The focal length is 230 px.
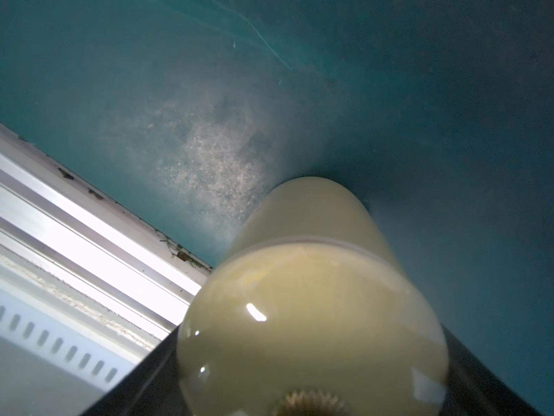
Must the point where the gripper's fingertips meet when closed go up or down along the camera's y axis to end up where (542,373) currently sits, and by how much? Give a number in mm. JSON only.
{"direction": "down", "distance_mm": 80}

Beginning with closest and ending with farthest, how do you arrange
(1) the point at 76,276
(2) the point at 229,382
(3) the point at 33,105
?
1. (2) the point at 229,382
2. (3) the point at 33,105
3. (1) the point at 76,276

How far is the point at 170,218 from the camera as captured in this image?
161 mm

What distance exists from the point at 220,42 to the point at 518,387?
1.076 ft

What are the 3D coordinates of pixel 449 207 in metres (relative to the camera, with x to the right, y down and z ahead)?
(0.113, 0.000, 0.142)

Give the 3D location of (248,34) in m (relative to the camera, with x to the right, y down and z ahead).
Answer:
(-0.015, -0.086, 0.123)

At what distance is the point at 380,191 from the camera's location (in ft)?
0.469

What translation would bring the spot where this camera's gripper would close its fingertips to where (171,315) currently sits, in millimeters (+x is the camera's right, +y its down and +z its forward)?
(-85, 26, 85)

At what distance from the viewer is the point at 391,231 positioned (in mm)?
150

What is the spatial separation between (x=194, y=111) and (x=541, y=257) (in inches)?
9.74

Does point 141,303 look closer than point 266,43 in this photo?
No

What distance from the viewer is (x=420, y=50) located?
0.386 feet

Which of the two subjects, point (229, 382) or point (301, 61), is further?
point (301, 61)

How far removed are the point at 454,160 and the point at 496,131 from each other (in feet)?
0.089

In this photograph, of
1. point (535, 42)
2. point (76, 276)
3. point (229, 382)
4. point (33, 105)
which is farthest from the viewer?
point (76, 276)

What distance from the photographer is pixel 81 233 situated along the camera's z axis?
0.167 meters

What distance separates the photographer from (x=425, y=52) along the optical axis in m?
0.117

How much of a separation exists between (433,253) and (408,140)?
76mm

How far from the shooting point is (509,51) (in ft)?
0.372

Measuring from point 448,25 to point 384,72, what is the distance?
0.126 ft

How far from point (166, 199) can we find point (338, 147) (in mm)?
113

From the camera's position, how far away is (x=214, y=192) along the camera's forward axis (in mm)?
153

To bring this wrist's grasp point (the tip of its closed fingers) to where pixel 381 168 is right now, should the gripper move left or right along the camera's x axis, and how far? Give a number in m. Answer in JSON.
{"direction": "right", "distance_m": 0.056}

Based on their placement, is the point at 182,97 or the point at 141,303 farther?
the point at 141,303

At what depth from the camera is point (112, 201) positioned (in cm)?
16.1

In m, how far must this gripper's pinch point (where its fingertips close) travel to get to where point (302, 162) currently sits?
0.086

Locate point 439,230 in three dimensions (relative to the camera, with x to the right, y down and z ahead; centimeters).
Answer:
(10.9, 1.4, 14.7)
